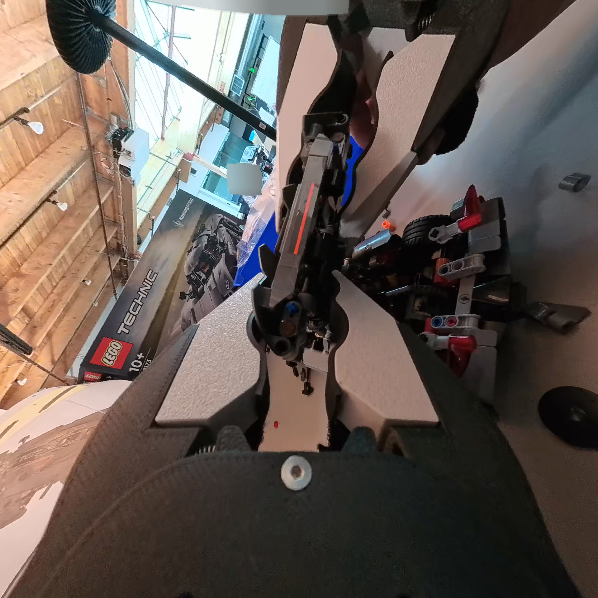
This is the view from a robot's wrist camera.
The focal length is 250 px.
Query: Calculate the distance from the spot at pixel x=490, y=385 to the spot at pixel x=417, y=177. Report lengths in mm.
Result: roughly 227 mm
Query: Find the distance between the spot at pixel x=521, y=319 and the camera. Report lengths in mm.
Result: roughly 137 mm
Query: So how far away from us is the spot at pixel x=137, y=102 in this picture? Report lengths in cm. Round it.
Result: roughly 435 cm
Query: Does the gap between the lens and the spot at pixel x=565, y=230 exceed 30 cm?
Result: nope
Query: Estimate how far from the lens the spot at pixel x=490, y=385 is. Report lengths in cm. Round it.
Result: roughly 11 cm
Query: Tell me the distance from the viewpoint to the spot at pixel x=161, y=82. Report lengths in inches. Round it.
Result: roughly 186 in
